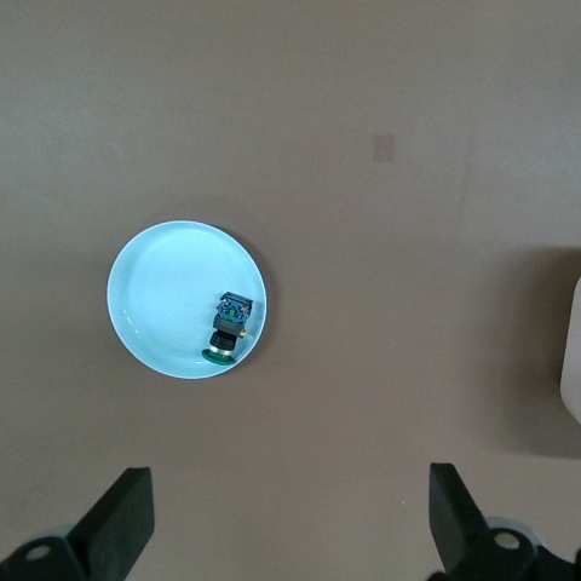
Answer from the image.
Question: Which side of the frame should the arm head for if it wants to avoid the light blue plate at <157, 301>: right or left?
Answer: right

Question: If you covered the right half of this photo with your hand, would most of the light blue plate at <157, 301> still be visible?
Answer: yes

